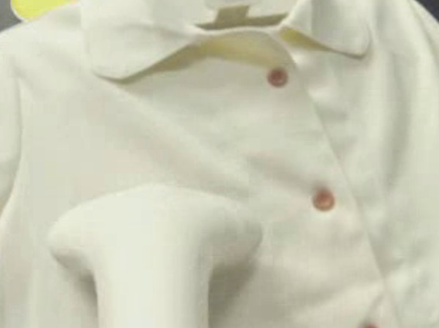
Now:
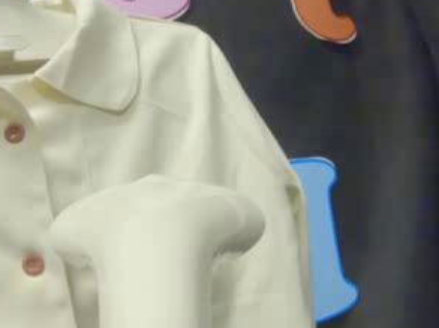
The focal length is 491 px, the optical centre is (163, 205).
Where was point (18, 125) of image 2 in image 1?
[281, 69]
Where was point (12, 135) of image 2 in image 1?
[276, 79]
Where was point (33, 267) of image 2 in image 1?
[324, 202]
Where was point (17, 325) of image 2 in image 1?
[318, 261]
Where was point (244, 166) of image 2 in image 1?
out of view
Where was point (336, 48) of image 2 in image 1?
out of view
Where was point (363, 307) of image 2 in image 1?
out of view
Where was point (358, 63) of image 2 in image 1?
out of view
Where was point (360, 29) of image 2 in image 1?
out of view
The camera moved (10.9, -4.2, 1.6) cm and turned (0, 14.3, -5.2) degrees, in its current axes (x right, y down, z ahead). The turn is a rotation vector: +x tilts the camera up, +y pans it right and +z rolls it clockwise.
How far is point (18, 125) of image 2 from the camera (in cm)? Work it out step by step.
In image 1: (281, 69)
Lens distortion: too large to triangulate
Depth by eye ≈ 33.0 cm
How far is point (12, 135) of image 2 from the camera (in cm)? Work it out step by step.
In image 1: (276, 79)
Lens distortion: too large to triangulate
Depth by eye ≈ 32.6 cm
